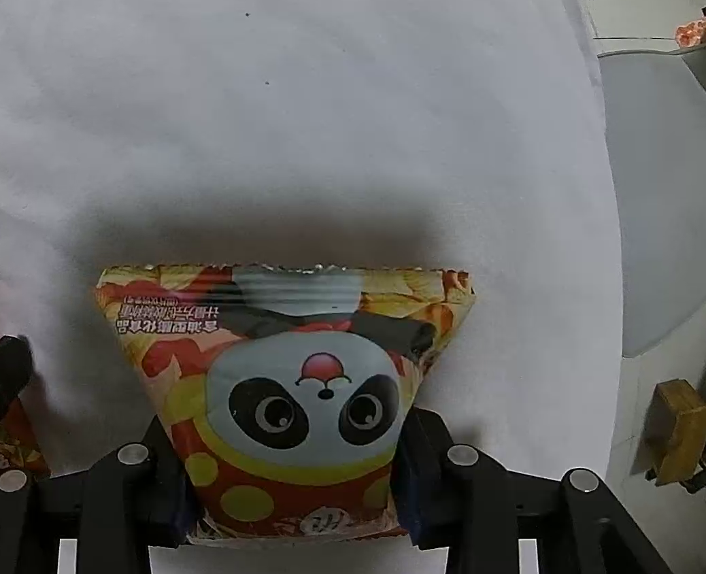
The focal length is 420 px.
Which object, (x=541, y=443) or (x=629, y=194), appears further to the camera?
(x=629, y=194)

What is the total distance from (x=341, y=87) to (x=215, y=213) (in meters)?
0.045

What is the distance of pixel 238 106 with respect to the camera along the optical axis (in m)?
0.095

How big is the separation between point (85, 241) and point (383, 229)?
0.081 meters

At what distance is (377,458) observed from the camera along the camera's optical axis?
0.079 meters

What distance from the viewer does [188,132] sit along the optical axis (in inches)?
3.74

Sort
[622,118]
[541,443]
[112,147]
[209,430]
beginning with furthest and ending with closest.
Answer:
1. [622,118]
2. [541,443]
3. [112,147]
4. [209,430]

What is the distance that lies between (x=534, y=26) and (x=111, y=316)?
137mm

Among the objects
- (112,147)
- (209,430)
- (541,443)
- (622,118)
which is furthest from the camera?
(622,118)

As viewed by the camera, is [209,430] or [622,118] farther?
[622,118]

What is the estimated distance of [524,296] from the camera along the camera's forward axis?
0.384ft

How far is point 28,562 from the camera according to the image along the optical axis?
0.142ft

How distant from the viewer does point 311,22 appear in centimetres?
9.2

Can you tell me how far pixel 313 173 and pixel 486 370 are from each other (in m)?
0.075

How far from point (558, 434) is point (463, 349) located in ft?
0.190

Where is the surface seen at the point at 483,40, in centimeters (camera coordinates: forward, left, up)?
(9.9, -3.9, 6.7)

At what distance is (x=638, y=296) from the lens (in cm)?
44.6

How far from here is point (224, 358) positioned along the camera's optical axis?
0.074 meters

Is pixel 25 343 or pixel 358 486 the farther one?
pixel 25 343

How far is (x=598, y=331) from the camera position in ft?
0.414

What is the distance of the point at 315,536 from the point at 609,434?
0.419 feet

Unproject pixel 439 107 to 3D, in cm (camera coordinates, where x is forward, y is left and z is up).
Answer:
(10.2, -2.4, 4.6)

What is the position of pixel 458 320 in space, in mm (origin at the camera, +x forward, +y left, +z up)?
(94, -24, -8)
